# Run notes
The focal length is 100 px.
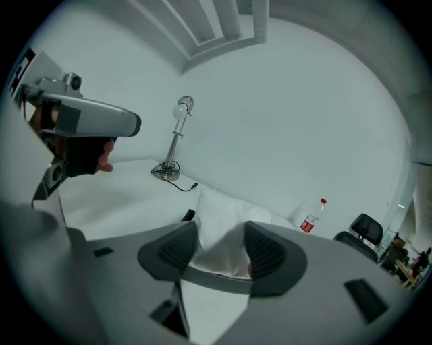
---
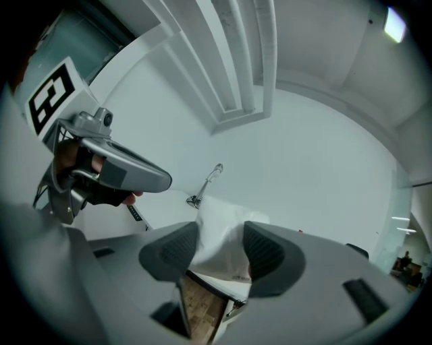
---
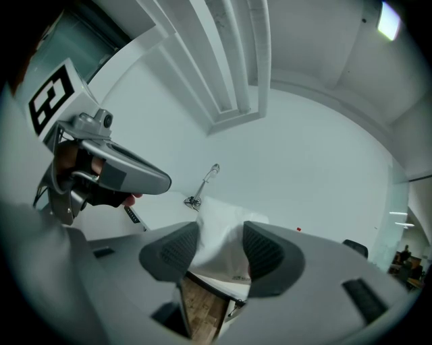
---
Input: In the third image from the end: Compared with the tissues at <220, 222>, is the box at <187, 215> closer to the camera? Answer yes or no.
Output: no
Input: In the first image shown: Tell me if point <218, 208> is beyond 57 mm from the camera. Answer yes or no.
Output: yes
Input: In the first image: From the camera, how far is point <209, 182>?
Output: Roughly 636 mm.
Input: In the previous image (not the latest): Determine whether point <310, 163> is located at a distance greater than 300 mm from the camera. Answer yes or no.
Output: yes
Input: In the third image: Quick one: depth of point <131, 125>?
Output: It's roughly 481 mm from the lens.
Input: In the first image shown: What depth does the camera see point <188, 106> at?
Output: Close to 316 mm.
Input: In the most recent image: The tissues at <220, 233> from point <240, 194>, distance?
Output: The distance is about 806 mm.
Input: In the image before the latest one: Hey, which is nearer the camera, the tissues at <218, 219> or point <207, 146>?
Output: The tissues at <218, 219> is nearer the lens.
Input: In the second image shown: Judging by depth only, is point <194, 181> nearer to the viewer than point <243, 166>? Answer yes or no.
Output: no
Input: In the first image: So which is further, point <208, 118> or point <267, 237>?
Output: Point <208, 118> is the more distant one.
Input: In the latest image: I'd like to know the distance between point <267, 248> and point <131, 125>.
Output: Roughly 780 mm.
